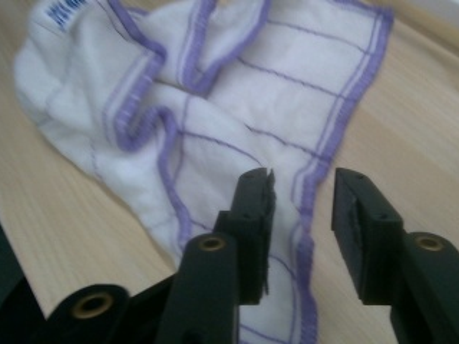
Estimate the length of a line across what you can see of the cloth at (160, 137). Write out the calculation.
Physical size ≈ 18.1 cm
Opposite edges: (24, 105), (322, 176)
Size in the image = √((322 - 24)² + (176 - 105)²) = 306 px
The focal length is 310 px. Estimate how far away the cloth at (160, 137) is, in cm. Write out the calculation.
Depth = focal length · physical size / size in the image = 310 · 18.1 / 306 = 18.3 cm
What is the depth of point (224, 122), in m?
0.17
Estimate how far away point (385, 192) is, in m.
0.16
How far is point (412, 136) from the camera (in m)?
0.18
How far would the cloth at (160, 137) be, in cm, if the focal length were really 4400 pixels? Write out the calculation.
Depth = focal length · physical size / size in the image = 4400 · 18.1 / 306 = 260.3 cm
